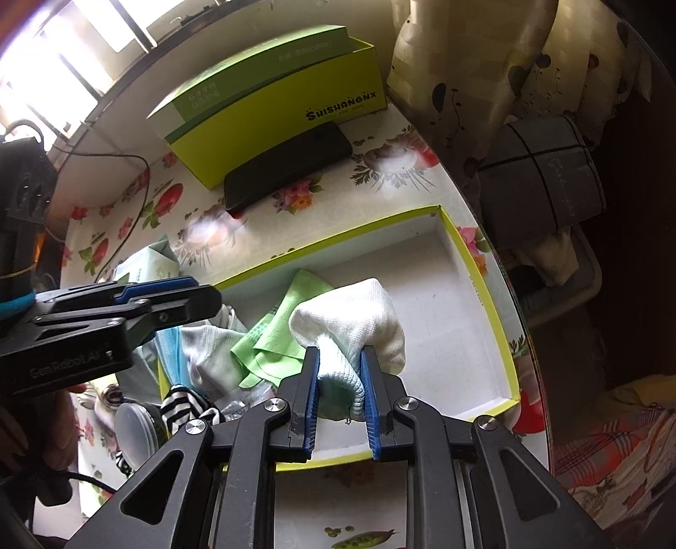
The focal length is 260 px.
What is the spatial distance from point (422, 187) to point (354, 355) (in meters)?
0.186

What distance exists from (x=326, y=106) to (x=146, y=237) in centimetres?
33.7

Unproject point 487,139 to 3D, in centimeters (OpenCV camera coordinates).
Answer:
(20.7, -20.4, 27.2)

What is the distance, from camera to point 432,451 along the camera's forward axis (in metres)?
0.057

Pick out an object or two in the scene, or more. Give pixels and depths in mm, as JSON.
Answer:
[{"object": "green cloth", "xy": [279, 334], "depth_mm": 192}, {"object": "grey bag", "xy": [545, 169], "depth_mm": 339}, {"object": "shallow yellow-rimmed box", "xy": [482, 287], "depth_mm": 155}, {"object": "blue mask", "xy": [169, 351], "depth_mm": 202}, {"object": "white sock", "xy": [359, 321], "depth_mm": 121}]

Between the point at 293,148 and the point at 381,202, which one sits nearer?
the point at 381,202

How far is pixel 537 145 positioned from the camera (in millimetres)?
338

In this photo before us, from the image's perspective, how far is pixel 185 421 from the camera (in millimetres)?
165

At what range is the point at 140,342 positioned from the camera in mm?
87

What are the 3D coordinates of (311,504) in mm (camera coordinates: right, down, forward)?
(-22, 179, 159)

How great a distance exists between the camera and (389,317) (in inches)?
5.13

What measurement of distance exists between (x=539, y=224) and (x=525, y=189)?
7.2cm

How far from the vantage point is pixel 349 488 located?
0.518ft

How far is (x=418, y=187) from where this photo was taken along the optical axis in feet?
0.754

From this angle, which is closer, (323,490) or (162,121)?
(323,490)

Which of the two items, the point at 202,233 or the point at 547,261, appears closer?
the point at 202,233

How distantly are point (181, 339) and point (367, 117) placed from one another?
334mm

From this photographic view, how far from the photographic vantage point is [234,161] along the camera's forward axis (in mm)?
296
